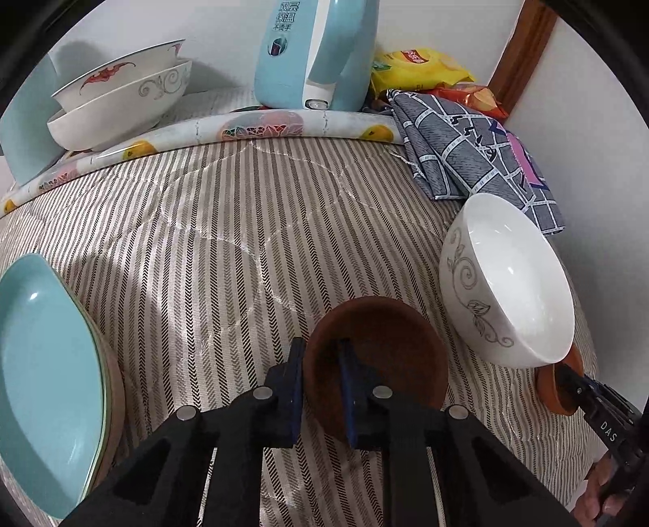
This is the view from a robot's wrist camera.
- the surface at (361, 175) distance to camera (centimetres): 21.0
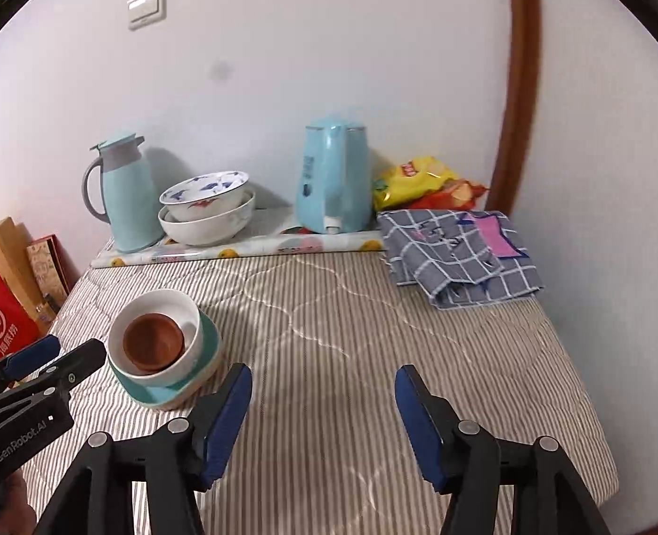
- the surface at (269, 65) distance to camera (centimetres): 46.9
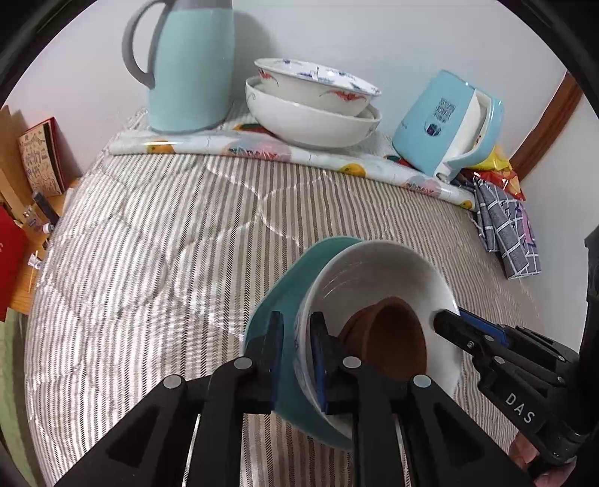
- the surface at (176, 167) distance to camera (centimetres): 22.9
